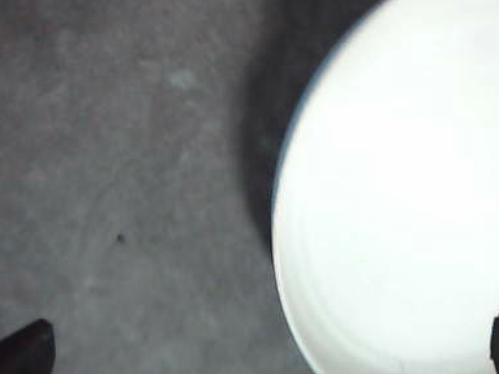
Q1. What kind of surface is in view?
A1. A mottled dark grey surface

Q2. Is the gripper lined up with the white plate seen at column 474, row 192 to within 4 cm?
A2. no

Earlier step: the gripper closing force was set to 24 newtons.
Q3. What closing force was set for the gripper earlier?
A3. The gripper closing force was set to 24 newtons.

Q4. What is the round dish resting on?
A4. The round white dish is resting on a dull grey surface.

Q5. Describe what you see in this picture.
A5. Part of a round white dish sits on the right side of a plain grey surface, with dark gripper tips showing at the lower edges.

